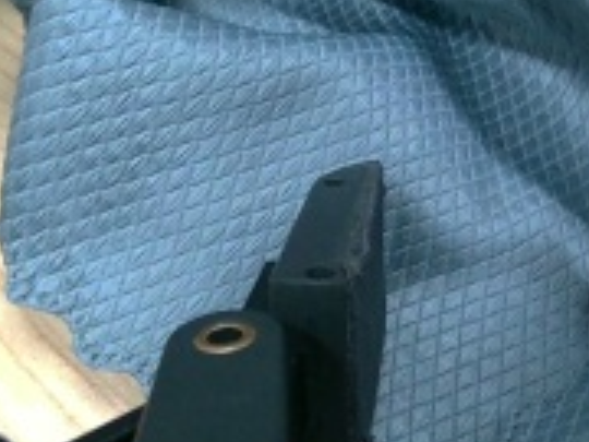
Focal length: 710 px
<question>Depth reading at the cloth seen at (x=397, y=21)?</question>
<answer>About 12.8 centimeters.</answer>
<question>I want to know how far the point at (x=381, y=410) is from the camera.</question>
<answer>About 9.0 centimeters.</answer>
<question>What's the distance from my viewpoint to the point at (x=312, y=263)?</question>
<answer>About 7.0 centimeters.</answer>
